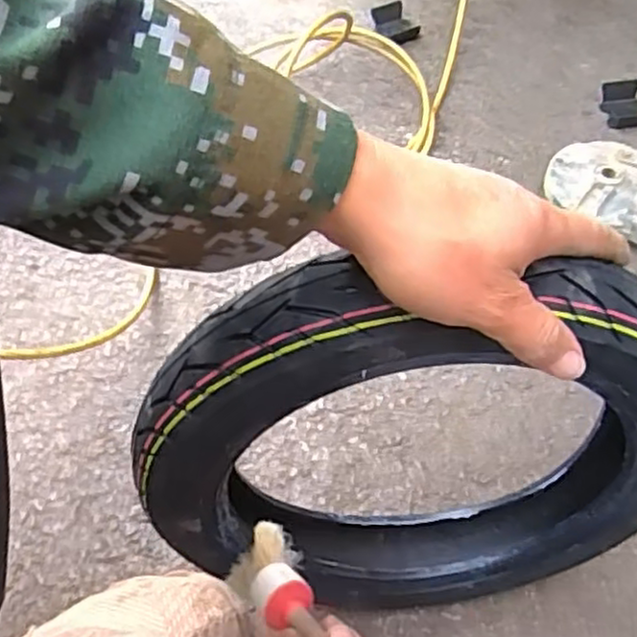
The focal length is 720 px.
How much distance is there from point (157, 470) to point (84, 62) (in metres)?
0.242

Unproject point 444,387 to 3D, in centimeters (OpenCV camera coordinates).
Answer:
(12.3, 6.7, 69.5)

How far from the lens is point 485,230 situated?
286 millimetres

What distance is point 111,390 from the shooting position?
2.372 feet

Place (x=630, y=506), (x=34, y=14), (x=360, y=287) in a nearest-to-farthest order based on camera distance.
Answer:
1. (x=34, y=14)
2. (x=360, y=287)
3. (x=630, y=506)

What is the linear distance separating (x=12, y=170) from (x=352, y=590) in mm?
414

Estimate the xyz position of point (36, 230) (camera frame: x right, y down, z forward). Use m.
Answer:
(-0.105, -0.033, 0.275)

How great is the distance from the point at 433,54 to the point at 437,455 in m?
0.577

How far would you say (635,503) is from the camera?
1.514 feet

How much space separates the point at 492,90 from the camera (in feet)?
3.059

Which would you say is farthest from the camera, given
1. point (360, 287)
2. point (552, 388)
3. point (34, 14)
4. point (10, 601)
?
point (552, 388)

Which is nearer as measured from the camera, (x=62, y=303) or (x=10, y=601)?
(x=10, y=601)

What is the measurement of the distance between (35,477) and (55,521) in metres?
0.049

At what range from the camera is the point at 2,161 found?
233mm

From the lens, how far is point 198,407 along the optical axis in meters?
0.363

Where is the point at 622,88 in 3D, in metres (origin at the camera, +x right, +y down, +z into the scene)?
(0.381, -0.288, 0.882)

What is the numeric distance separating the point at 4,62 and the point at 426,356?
21.7 centimetres

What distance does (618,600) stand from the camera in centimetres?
57.2

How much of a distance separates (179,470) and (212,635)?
0.677ft

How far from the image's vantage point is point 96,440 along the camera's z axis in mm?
692

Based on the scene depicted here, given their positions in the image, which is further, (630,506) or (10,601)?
(10,601)

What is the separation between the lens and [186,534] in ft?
1.515

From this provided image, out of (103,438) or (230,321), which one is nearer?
(230,321)
